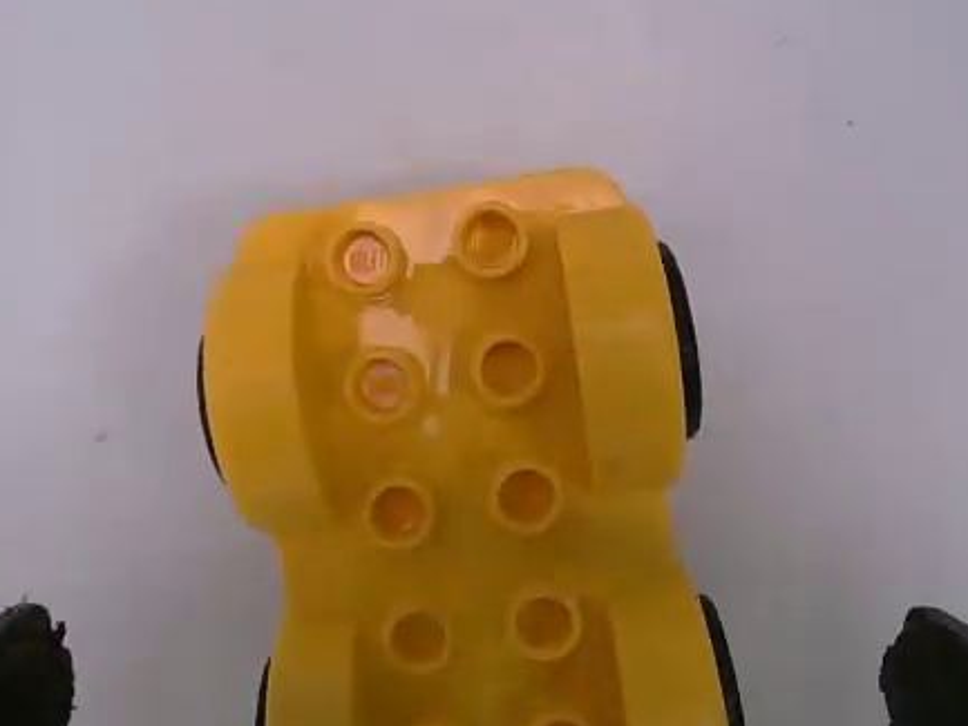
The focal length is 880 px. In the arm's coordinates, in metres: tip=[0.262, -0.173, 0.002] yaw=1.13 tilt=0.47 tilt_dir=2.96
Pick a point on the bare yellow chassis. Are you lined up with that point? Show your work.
Bare yellow chassis: at (475, 559)
Where the gripper would land: (484, 621)
Error right in the image ≈ -0.001 m
Error up in the image ≈ 0.007 m
Image right, in the arm's axes = (cos(yaw), sin(yaw)) = (cos(1.13), sin(1.13)) = (0.427, 0.904)
Image up, in the arm's axes = (-sin(yaw), cos(yaw)) = (-0.904, 0.427)
Move = error right · image right + error up · image up = -0.001 · (0.427, 0.904) + 0.007 · (-0.904, 0.427) = (-0.007, 0.002) m
New position = tip + move = (0.262, -0.173) + (-0.007, 0.002) = (0.255, -0.171) m
Distance to move = √((-0.007)² + 0.002²) = 0.007 m
Lined up (within 0.02 m)? 0.007 < 0.02, so yes
